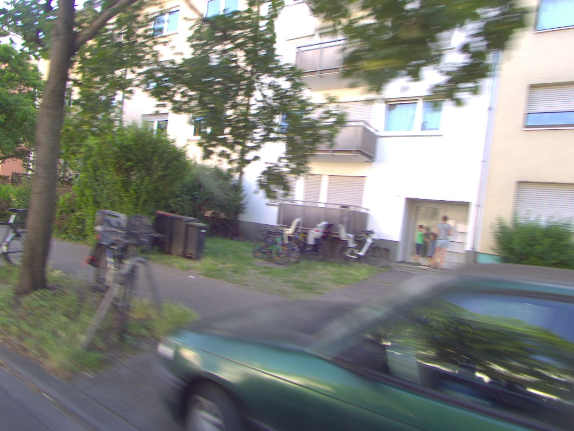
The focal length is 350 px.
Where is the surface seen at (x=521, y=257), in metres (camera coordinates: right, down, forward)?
(6.24, 1.08, 9.33)

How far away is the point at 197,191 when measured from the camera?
13.8 meters

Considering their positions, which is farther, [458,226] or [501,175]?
[458,226]

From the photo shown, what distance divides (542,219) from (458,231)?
2563mm

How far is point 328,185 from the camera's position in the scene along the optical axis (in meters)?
13.9

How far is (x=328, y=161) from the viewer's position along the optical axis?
44.2ft

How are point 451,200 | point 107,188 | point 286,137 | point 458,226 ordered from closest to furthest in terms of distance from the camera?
1. point 286,137
2. point 107,188
3. point 451,200
4. point 458,226

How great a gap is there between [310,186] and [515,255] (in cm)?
743

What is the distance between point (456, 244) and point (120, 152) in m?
10.9

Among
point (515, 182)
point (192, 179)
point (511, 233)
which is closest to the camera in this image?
point (511, 233)

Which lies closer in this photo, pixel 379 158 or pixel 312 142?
pixel 312 142

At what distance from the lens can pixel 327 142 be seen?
626cm

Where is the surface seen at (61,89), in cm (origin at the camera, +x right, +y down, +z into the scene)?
(-298, -159, 475)

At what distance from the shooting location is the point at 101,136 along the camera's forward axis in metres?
6.91

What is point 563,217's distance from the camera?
9949mm

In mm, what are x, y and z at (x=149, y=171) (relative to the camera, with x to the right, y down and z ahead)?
(-3471, -1059, 9029)

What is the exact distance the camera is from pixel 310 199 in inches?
562

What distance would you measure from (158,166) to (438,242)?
29.6 feet

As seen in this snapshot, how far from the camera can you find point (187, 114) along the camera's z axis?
196 inches

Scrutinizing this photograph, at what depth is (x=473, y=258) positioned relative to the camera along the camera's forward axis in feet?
35.5

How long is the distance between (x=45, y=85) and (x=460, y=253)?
12.3 meters

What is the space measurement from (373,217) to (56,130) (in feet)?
33.5

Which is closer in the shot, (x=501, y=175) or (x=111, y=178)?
(x=111, y=178)
